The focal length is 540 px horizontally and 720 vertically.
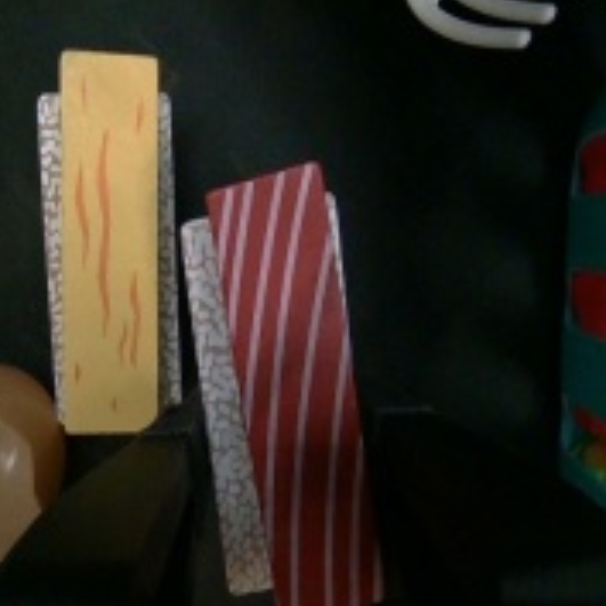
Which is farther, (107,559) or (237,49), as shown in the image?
(237,49)

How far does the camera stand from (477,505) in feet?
0.28

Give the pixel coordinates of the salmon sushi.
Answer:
[292,385]

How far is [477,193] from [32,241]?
0.14 m

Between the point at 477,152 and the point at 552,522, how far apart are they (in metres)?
0.11

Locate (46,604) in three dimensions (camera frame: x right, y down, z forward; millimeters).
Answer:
(-34, 30, 66)

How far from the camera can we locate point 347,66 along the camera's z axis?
167mm

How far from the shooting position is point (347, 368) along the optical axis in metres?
0.12

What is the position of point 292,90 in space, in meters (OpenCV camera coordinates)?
(-0.003, -0.047, 0.164)

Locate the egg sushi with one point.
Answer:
(111, 231)

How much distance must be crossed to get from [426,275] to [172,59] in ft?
0.30

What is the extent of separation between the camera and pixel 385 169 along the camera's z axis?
0.557 ft

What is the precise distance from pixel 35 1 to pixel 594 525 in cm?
16.4

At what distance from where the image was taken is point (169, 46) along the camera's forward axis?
157mm

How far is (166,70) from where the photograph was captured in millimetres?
157

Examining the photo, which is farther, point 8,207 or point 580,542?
point 8,207

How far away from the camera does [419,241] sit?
0.17 meters

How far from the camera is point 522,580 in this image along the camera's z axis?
73 mm
